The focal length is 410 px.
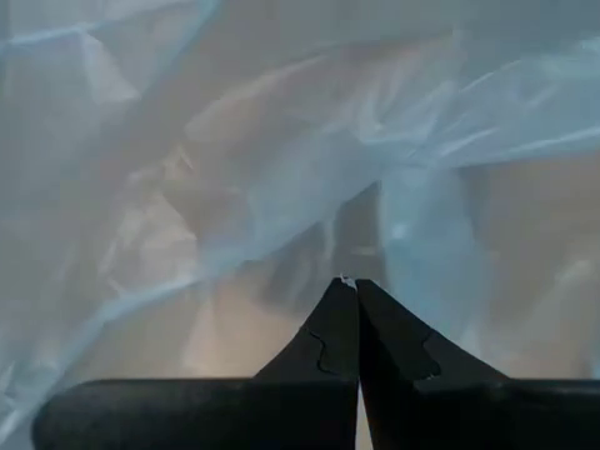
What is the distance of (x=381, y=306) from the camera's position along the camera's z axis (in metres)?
0.084

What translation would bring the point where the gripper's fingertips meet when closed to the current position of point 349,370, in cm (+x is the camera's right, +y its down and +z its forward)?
(-0.9, 0.1, -4.9)

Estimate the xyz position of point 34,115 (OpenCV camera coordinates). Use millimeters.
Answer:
(-126, -52, 199)

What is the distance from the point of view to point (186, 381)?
0.035 metres

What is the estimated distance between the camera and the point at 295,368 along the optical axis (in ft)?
0.197

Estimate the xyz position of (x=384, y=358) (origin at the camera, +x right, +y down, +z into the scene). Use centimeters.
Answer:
(1.5, 2.3, 7.0)

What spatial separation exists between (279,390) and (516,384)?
0.068 ft

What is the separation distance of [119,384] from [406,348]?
4.6cm

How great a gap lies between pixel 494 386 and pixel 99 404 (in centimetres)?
3.5

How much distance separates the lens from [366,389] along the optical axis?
0.281 feet

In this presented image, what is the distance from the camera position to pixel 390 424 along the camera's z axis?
70mm

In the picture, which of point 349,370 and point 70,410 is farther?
point 349,370

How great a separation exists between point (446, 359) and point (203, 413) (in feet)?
0.137

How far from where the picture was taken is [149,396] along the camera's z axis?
3.4 cm

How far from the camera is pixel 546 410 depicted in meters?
0.034

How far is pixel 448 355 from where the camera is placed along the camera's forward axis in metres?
0.063

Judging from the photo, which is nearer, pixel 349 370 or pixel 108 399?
pixel 108 399

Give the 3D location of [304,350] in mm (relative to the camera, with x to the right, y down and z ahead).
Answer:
(1, 20, 66)

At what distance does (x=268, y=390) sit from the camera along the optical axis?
0.112 feet

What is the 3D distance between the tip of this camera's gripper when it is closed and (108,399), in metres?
0.081

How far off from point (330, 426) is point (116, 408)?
0.060ft
